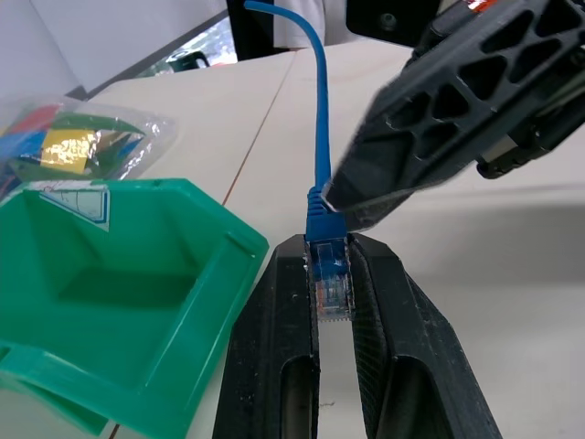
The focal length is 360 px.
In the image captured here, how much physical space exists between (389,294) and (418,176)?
3.0 cm

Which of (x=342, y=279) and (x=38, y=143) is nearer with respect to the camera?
(x=342, y=279)

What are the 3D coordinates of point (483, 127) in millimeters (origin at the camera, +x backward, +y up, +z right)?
(-77, 20, 41)

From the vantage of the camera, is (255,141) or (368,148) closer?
(368,148)

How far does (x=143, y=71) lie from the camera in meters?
0.82

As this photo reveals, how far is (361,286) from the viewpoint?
2.99 inches

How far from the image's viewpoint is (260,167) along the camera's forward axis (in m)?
0.35

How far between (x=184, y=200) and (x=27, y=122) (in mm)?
318

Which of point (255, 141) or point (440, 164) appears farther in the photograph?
point (255, 141)

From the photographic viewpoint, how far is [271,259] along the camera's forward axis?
81mm

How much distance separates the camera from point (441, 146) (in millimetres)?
79

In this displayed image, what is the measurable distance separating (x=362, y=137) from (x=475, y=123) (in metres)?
0.02

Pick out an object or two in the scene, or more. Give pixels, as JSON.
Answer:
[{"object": "blue cable", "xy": [320, 118]}]

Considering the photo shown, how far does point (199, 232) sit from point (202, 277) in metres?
0.03

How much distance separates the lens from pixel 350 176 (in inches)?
3.45

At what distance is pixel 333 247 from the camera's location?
3.54 inches

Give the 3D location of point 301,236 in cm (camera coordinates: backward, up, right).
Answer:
(-9.0, -0.4, 0.2)

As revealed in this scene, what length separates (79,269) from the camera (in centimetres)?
26.6
